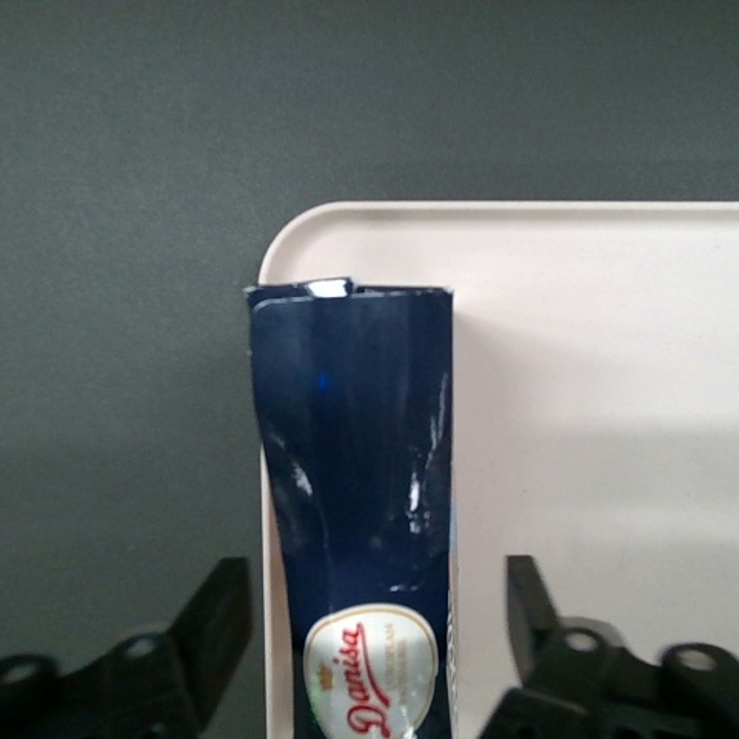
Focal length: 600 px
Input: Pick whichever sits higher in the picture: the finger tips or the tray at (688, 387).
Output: the tray at (688, 387)
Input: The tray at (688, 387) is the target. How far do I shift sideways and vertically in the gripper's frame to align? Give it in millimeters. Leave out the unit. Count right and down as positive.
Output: [101, -44]
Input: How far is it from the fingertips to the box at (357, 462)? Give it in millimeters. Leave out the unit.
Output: 47
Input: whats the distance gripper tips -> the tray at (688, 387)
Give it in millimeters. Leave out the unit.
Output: 116
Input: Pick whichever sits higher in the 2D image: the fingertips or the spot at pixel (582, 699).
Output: the fingertips
